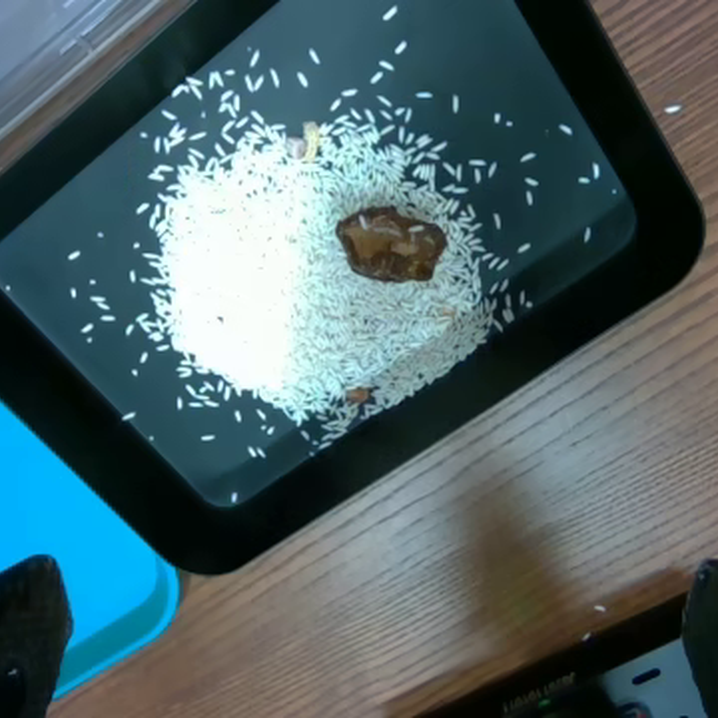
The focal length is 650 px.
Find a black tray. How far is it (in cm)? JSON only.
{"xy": [617, 190], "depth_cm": 28.0}
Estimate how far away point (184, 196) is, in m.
0.276
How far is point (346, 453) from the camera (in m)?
0.315
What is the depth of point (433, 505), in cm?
33.6
